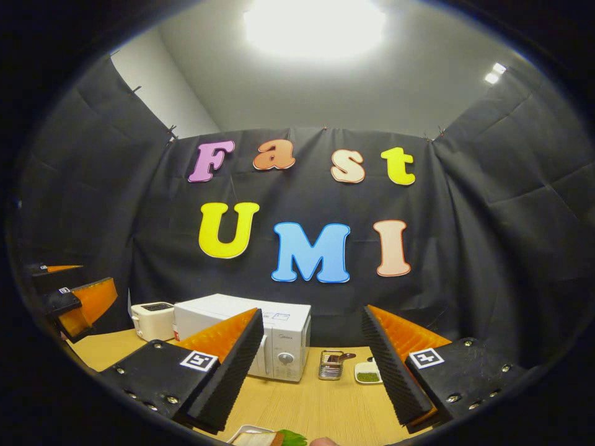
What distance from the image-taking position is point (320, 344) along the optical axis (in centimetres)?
70.6

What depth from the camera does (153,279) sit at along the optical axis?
858mm

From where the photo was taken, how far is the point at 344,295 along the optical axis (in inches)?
30.96

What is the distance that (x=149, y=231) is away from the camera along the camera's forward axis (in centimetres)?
94.3

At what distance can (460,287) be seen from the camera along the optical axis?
655mm

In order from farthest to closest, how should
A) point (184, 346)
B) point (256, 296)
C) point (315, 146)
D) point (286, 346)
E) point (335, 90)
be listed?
point (335, 90) → point (315, 146) → point (256, 296) → point (286, 346) → point (184, 346)

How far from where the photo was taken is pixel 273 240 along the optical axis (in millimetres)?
902

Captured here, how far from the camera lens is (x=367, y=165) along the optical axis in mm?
992

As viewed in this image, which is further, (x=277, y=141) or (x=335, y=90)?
(x=335, y=90)

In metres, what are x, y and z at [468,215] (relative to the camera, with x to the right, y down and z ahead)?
(0.818, -0.046, 0.700)

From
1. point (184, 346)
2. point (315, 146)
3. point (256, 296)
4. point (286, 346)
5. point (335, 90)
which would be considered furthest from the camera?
point (335, 90)

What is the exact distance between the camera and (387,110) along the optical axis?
189.4 centimetres

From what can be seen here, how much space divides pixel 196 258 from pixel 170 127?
1188mm

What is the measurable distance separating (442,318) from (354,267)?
0.541m

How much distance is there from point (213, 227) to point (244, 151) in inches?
21.32

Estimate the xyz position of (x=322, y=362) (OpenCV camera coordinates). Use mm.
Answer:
(66, 471, 456)

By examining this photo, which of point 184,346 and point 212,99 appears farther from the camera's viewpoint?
point 212,99

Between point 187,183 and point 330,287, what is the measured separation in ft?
3.322

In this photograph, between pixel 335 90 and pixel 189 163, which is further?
pixel 335 90

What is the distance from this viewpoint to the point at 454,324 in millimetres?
602

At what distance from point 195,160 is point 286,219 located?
0.757 metres

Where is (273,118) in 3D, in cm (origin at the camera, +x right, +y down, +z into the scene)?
(-36.0, -163.1, 237.3)

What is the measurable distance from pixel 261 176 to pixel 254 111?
1.935m
